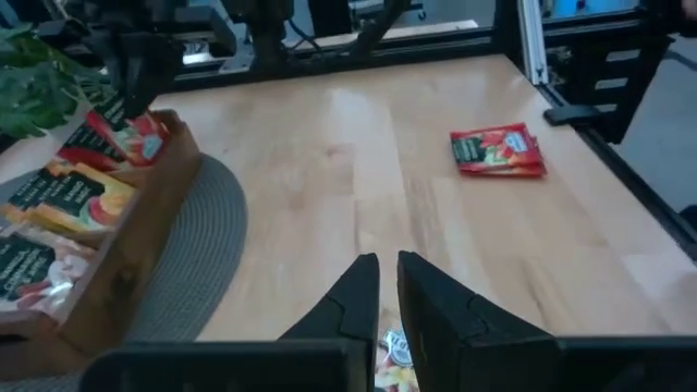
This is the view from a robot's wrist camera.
How far apart are point (x=482, y=242) and point (x=632, y=85) in real space, point to point, in cm? Round it.
Answer:
49 cm
Distance of point (x=40, y=355) from the lens, in cm? Round it.
Answer:
21 cm
Find the distance between point (x=455, y=342) and the camera. Use cm. Round it.
Answer:
6 cm
I'd like the distance from the camera to point (x=504, y=270). Use cm. Round it.
Answer:
25 cm
Identify whichever of point (x=278, y=320) and point (x=404, y=293) lies farther from the camera.
Answer:
point (x=278, y=320)
Give me the range from the camera to point (x=632, y=85). Use cm. Round it.
Answer:
55 cm
